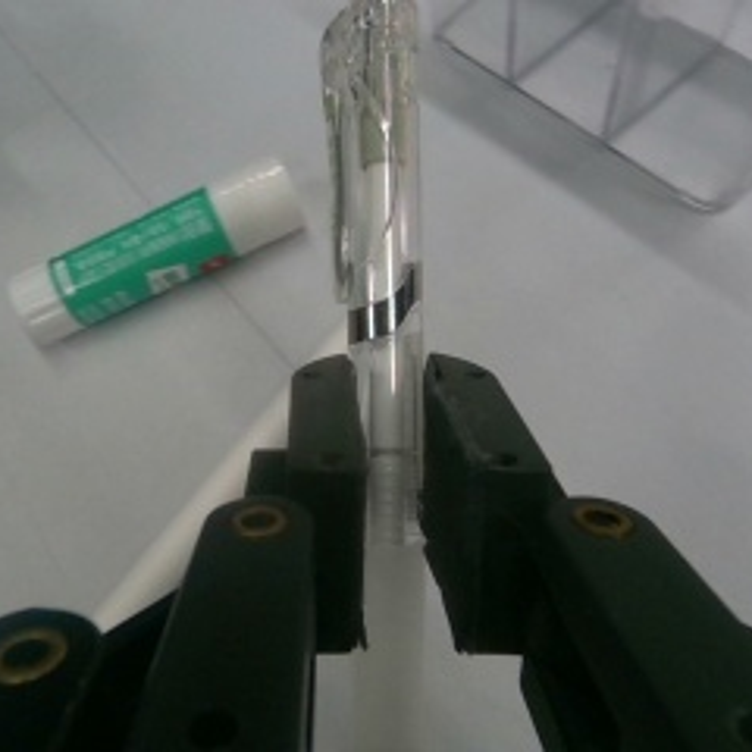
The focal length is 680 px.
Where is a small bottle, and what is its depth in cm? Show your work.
Position in the image: (233, 214)
Opposite edges: (22, 316), (291, 189)
Span in pixels = √((291 - 22)² + (316 - 189)²) = 297 px
Real span ≈ 9.4 cm
Depth = focal length · real span / span in pixels = 680 · 9.4 / 297 = 21.5 cm
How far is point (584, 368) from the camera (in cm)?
19.4
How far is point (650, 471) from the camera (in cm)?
17.9
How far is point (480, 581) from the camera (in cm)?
7.4
